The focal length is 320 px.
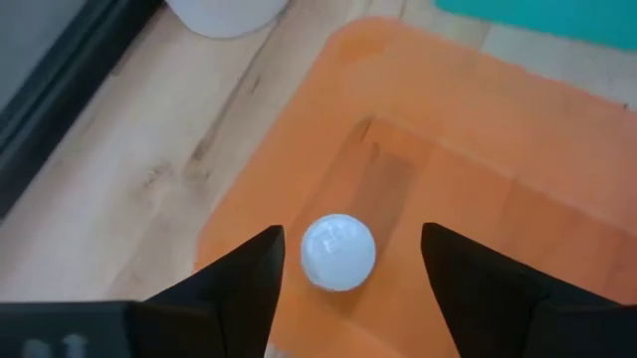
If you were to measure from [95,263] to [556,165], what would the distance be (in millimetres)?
271

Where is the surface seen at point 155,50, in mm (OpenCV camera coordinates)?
(-121, -97, 233)

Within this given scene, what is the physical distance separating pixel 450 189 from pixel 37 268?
0.254 metres

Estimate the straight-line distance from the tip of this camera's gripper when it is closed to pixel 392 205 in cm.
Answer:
7.3

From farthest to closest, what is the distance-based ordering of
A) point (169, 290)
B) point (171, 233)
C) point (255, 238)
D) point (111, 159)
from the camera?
1. point (111, 159)
2. point (171, 233)
3. point (255, 238)
4. point (169, 290)

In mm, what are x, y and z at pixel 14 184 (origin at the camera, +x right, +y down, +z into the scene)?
(-204, 1, 212)

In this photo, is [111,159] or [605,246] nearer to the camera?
[605,246]

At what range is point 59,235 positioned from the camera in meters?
0.204

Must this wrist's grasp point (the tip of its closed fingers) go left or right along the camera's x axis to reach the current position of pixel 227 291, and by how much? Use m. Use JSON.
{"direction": "left", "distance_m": 0.028}

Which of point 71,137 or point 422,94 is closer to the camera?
point 422,94

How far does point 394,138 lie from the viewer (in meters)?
0.186

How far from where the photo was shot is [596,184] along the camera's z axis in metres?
0.165

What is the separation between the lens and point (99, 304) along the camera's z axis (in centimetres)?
3.6

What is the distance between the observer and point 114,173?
0.210m

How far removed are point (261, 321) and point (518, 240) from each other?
14.1 cm

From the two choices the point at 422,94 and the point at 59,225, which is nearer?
the point at 422,94

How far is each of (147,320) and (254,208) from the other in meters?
0.150

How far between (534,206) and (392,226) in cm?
7.4

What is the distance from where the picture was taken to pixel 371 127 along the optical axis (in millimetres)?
189

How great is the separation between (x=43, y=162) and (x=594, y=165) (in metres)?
0.340

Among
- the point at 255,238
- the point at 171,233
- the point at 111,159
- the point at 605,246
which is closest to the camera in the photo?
the point at 255,238

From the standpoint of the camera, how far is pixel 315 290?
0.169 metres

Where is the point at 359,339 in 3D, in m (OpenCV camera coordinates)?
(0.019, 0.078, 0.160)

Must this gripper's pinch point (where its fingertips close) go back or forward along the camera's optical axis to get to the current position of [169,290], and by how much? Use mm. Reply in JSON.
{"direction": "back", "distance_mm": 46}

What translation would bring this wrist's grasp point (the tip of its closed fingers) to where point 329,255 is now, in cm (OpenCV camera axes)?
(-0.7, 0.6, 0.2)

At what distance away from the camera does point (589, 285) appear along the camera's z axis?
0.500 feet

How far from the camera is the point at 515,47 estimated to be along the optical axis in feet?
0.630
